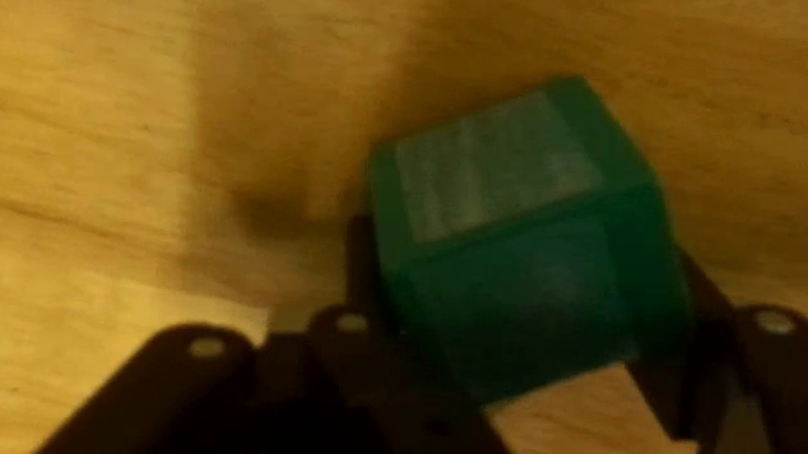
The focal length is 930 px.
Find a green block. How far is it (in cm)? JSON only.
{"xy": [528, 253], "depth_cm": 12.6}
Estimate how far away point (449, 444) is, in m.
0.093
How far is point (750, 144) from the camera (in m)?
0.153
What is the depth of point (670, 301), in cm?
13.1
